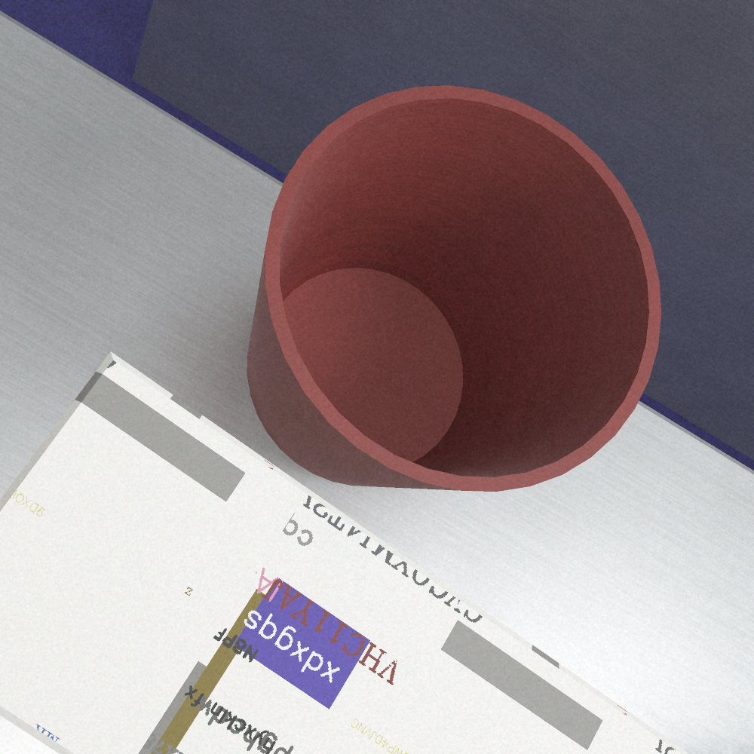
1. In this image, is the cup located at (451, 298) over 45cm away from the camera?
no
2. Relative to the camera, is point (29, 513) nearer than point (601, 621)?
yes
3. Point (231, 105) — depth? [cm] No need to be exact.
Roughly 99cm from the viewpoint.
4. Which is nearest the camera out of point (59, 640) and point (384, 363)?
Point (59, 640) is nearer.
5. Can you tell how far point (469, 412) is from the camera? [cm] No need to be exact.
It's roughly 35cm from the lens.
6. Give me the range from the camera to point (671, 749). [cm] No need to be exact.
Maybe 15cm.
